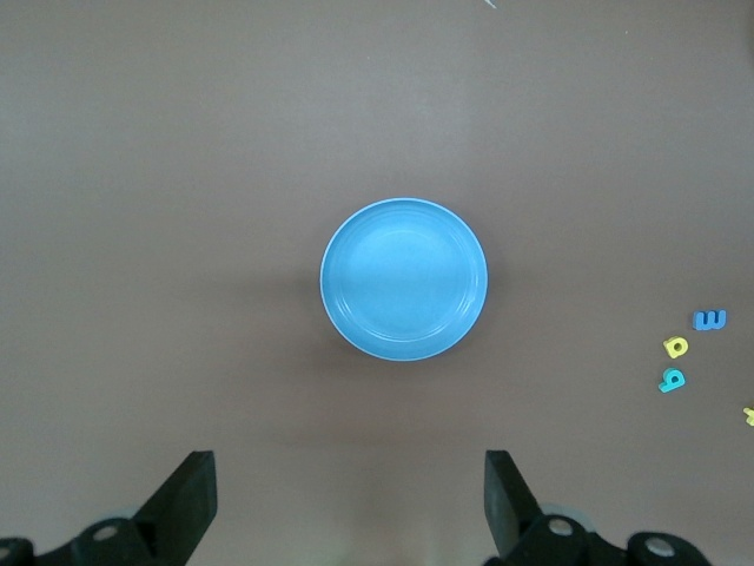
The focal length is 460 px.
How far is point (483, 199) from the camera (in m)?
0.542
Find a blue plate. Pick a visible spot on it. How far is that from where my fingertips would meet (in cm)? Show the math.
Where the fingertips would meet: pixel (351, 461), depth: about 16.4 cm
Blue plate: pixel (404, 265), depth: about 55.5 cm
Ahead = object depth - fingertip depth = 55.5 - 16.4 = 39.1 cm
Right of the fingertips: about 3.9 cm
Down from the fingertips: about -8.9 cm
Total distance = sqrt(ahead^2 + right^2 + down^2) = sqrt(39.1^2 + 3.9^2 + (-8.9)^2) = 40.3 cm
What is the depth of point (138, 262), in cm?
55.9
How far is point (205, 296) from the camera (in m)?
0.568
